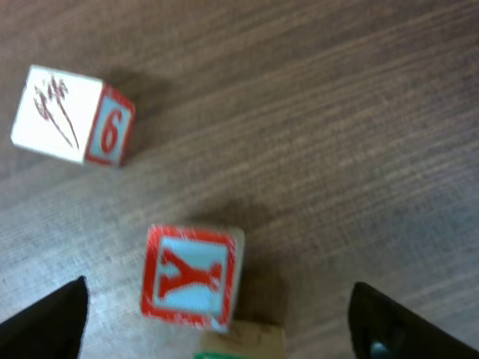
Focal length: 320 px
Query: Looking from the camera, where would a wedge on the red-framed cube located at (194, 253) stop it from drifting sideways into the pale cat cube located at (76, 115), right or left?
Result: left
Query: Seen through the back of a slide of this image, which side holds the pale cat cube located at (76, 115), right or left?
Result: right
